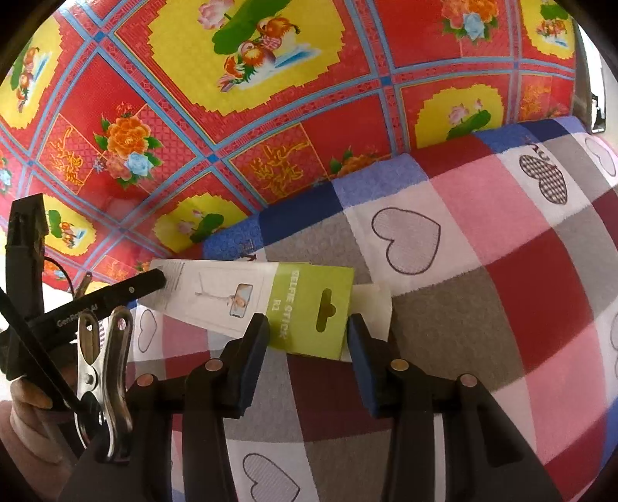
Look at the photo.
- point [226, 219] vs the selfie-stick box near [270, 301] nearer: the selfie-stick box near [270, 301]
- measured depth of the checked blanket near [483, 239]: 13.1 cm
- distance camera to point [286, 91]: 13.5 cm
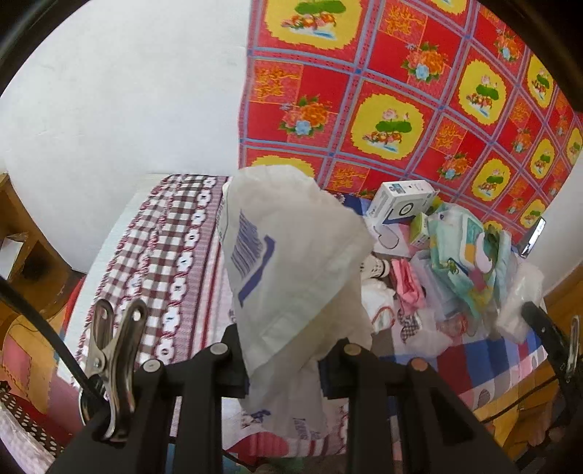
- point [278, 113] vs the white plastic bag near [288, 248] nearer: the white plastic bag near [288, 248]
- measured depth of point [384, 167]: 34.2 cm
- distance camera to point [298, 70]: 22.1 cm
